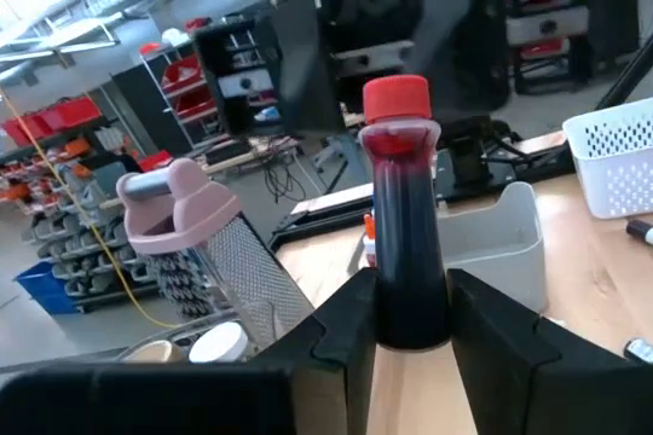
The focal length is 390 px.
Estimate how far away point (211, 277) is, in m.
0.362
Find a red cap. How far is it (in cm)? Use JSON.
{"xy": [394, 92], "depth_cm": 9.4}
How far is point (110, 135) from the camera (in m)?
2.554
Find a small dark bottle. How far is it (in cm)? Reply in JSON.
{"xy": [400, 133], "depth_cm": 9.3}
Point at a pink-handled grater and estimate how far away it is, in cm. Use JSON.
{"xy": [188, 227], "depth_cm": 34.3}
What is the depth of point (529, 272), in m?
0.338
